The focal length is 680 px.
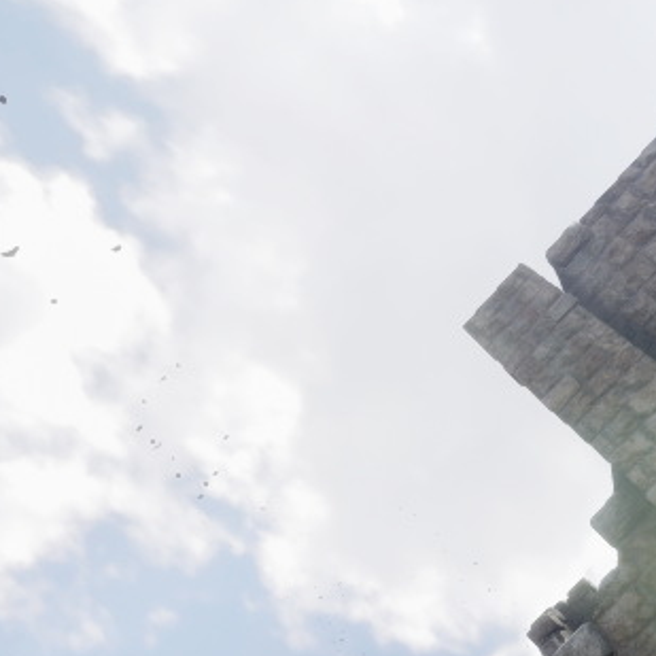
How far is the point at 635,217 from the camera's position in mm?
9558

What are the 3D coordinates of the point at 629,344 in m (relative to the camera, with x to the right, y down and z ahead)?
(3.87, 0.19, 8.26)

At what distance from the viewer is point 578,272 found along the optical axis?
9.75 meters

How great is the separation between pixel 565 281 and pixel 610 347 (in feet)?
5.52

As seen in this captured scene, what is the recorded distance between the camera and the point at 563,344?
8.93 meters

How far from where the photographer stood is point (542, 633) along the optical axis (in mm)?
14891

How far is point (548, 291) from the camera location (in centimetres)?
954

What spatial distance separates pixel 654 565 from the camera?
6961mm

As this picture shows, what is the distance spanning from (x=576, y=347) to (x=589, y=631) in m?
3.72

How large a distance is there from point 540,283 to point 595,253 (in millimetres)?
938

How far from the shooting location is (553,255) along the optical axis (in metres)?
10.2

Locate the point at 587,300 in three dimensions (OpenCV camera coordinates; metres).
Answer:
(3.72, -0.40, 9.42)

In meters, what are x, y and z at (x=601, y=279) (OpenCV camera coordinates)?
(3.93, -0.70, 9.42)

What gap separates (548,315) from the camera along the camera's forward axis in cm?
929

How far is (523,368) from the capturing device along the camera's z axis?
9.19 meters
